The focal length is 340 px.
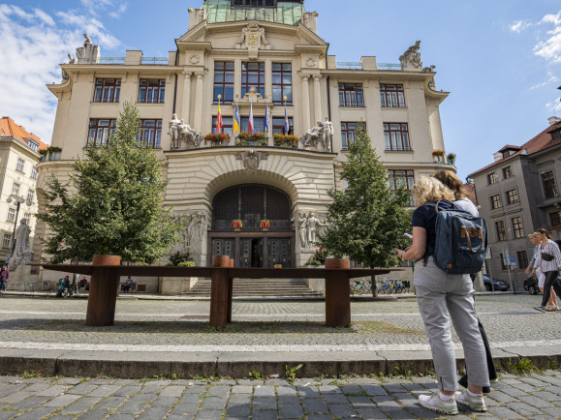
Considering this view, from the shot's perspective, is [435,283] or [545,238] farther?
[545,238]

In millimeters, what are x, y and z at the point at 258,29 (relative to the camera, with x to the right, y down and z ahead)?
(-1843, -14909, 28410)

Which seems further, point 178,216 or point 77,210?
point 178,216

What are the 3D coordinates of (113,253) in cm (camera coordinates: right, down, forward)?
(-761, 196, 1565)

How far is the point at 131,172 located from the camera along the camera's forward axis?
58.1 ft

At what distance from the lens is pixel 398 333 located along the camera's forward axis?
18.1 ft

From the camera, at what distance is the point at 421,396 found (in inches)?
112

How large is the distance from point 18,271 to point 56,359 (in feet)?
86.1

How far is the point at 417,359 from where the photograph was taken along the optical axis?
147 inches

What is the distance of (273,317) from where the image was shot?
7824 mm

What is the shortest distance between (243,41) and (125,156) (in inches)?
624

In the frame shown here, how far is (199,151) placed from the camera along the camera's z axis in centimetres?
2337

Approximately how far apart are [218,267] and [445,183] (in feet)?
12.1

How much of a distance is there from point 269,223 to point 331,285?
18.5 m

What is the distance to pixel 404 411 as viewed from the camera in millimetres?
2709

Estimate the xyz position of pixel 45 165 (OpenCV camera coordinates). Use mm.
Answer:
(-16908, -3175, 24549)

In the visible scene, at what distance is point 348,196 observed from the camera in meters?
18.2

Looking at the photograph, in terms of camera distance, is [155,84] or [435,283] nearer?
[435,283]

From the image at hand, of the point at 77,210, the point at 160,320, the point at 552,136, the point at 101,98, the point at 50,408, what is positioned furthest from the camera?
the point at 552,136

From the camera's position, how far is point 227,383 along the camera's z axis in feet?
11.0

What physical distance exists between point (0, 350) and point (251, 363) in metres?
2.87

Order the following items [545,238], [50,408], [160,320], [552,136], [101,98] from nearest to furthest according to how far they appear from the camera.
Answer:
[50,408]
[160,320]
[545,238]
[101,98]
[552,136]

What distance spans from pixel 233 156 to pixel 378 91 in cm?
1365
